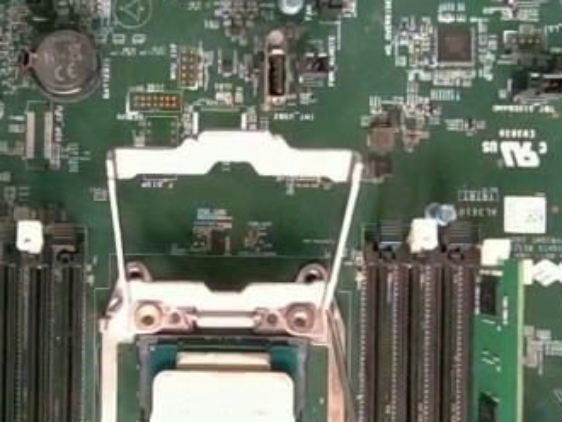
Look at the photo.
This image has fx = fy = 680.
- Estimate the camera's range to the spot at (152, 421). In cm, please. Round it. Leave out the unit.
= 20
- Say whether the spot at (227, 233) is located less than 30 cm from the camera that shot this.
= yes
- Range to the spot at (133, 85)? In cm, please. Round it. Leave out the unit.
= 21
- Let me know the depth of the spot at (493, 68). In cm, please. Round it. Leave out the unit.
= 22
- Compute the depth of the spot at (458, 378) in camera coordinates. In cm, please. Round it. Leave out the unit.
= 21
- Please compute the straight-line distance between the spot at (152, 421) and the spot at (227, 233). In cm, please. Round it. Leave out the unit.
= 6
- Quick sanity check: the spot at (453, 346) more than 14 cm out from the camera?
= yes
